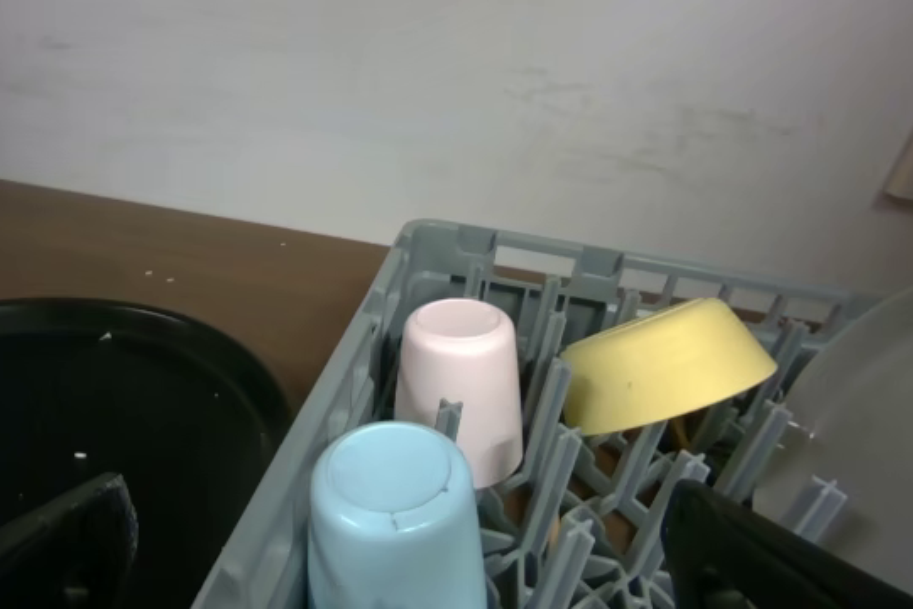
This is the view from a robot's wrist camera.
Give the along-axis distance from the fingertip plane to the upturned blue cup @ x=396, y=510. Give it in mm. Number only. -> 62
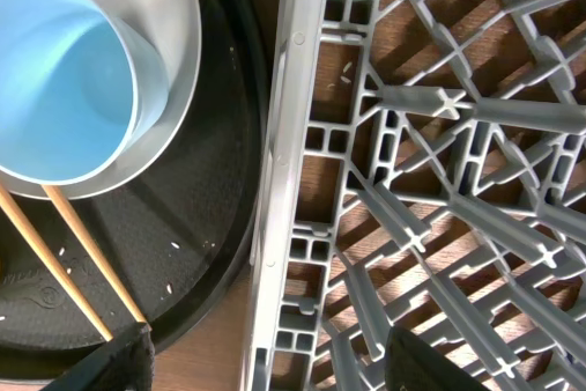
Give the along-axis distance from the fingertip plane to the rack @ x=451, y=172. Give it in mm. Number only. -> 135
